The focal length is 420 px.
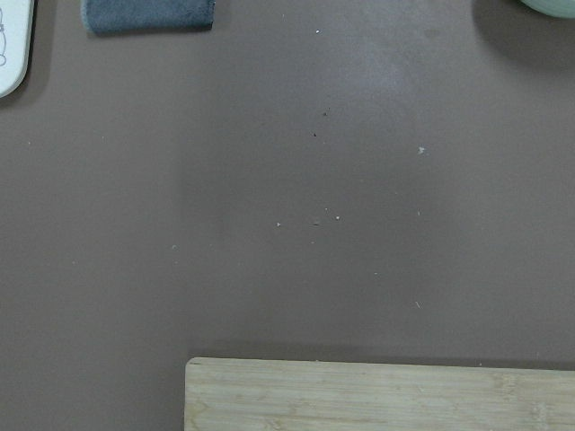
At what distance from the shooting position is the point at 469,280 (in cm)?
33.3

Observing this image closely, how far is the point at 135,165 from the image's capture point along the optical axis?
38.0cm

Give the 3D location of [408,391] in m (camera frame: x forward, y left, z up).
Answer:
(0.315, -0.091, -0.134)

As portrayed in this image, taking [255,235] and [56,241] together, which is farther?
[56,241]

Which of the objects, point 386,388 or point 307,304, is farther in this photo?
point 307,304

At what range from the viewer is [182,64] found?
1.255ft

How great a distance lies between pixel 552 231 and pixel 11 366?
18.95 inches

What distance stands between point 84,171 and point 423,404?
0.35 meters

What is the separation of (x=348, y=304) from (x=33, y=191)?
308 millimetres

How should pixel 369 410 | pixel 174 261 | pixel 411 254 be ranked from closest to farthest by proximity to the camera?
pixel 369 410 → pixel 411 254 → pixel 174 261

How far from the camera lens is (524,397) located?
0.30m

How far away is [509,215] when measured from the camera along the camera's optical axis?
0.33 meters

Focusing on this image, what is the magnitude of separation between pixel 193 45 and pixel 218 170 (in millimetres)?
120

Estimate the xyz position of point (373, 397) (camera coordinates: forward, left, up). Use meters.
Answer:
(0.318, -0.065, -0.140)

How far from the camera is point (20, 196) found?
1.285 ft

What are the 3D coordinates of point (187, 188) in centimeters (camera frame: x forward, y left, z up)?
(37.1, 9.1, 2.3)

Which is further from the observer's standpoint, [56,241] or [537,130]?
[56,241]

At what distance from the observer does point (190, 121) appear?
37.6cm

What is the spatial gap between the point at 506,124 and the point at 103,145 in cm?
35.3

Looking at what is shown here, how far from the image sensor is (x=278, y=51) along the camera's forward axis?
0.37m

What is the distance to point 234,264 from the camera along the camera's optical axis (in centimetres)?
35.9

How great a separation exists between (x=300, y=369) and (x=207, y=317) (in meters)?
0.09

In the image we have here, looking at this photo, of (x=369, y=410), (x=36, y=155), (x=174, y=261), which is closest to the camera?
(x=369, y=410)
